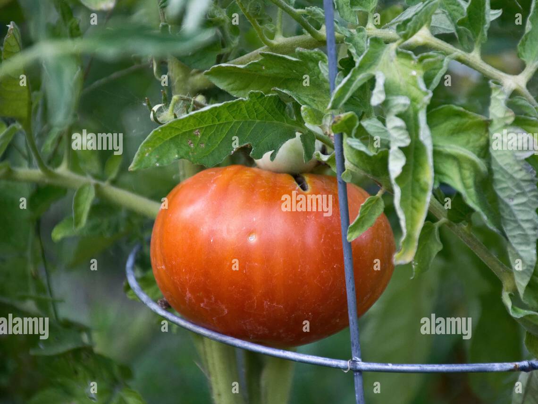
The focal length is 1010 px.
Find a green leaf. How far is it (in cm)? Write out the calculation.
Pixel: (400, 133)
Endpoints: (380, 39), (413, 257)
Size in pixels = √((413 − 380)² + (257 − 39)²) = 220 px
True size ≈ 8.0 cm
Distance = focal length × true size ÷ size in pixels = 1010 × 8.0 ÷ 220 = 36.7 cm
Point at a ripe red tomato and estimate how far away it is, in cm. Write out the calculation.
Pixel: (265, 256)
Endpoints: (153, 238), (390, 276)
Size in pixels = √((390 − 153)² + (276 − 238)²) = 240 px
True size ≈ 10.3 cm
Distance = focal length × true size ÷ size in pixels = 1010 × 10.3 ÷ 240 = 43.3 cm
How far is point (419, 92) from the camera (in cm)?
37.2
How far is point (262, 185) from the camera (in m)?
0.439
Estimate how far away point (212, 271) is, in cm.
42.4
